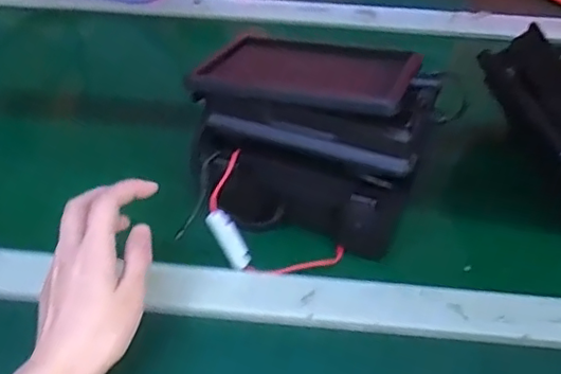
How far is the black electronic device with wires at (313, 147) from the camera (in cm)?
52.8
